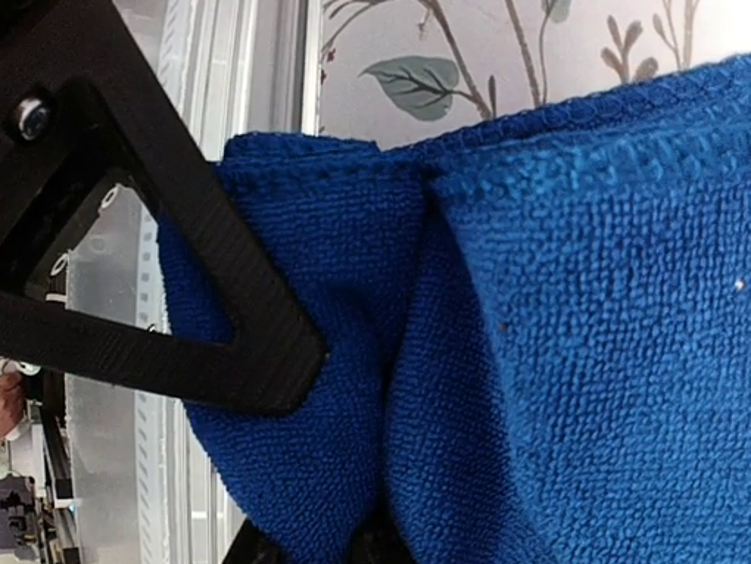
[request] Before approaching the blue cloth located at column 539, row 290, how far must I move horizontally and vertically to be lined up?
Options: 0.031 m left / 0.056 m down | 0.031 m left / 0.056 m up | 0.031 m right / 0.056 m down | 0.031 m right / 0.056 m up
[reply] 0.031 m right / 0.056 m up
